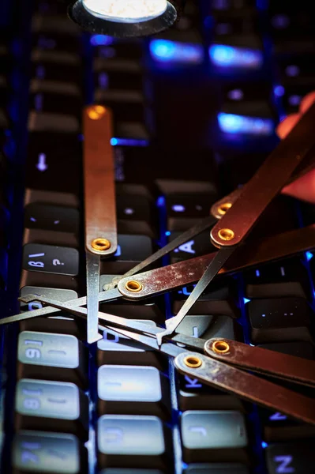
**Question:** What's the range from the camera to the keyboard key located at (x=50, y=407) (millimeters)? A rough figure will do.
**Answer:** 269 mm.

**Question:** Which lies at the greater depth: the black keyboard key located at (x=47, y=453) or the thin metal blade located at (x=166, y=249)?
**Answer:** The thin metal blade.

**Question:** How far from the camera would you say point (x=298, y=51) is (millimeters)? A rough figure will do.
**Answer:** 372 mm.

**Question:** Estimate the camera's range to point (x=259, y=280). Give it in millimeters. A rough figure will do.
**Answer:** 301 mm.

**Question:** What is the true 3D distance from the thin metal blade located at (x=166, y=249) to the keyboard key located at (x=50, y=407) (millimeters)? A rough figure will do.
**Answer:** 57 mm.

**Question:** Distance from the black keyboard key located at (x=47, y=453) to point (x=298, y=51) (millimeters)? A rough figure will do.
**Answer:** 172 mm.

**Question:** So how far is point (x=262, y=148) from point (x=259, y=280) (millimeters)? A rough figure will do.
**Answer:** 62 mm.

